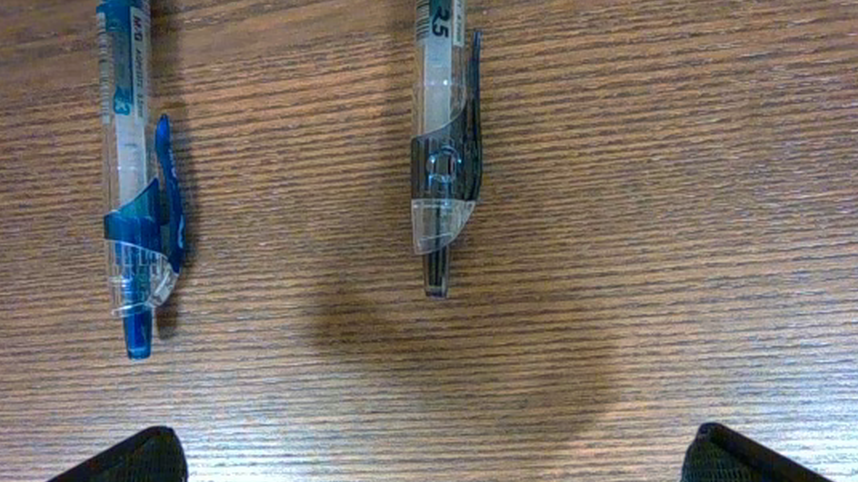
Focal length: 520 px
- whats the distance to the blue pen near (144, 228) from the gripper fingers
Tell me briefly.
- About 3 inches from the blue pen near (144, 228).
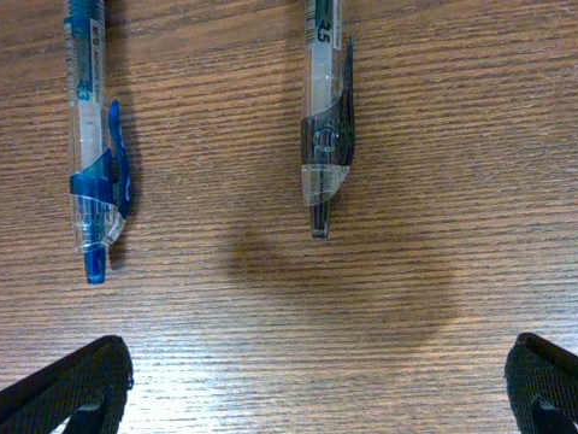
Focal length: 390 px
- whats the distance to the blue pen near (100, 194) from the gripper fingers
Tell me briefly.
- About 3 inches from the blue pen near (100, 194).
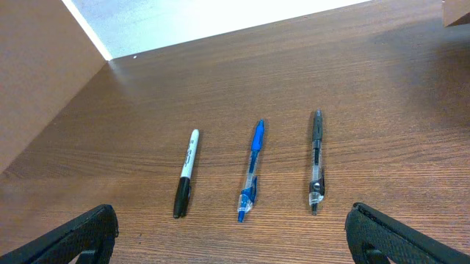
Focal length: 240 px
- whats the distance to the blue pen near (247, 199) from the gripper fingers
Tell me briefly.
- About 6 inches from the blue pen near (247, 199).
